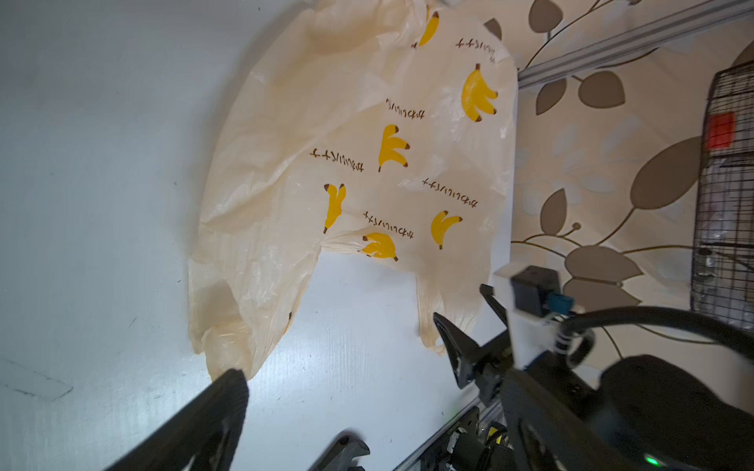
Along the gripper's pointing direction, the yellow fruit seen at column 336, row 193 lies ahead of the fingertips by 20.2 cm.
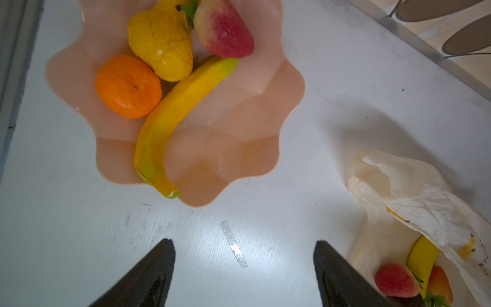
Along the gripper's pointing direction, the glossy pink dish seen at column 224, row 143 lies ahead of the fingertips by 16.5 cm.
